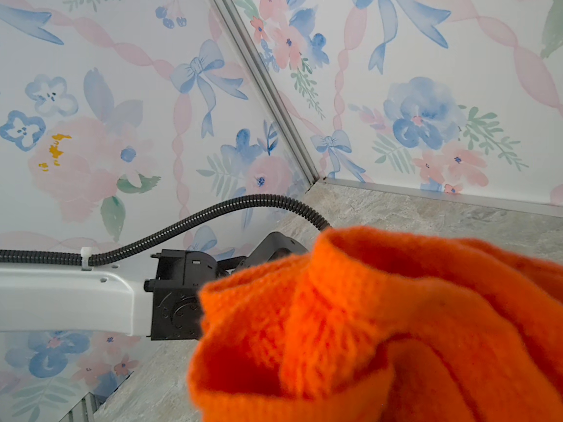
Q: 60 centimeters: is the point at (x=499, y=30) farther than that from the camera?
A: No
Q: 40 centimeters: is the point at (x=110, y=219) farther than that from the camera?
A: Yes
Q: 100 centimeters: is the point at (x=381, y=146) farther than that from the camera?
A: No
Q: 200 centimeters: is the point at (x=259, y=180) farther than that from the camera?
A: No
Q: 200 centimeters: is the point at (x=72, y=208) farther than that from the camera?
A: No
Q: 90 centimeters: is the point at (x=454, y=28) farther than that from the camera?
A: No
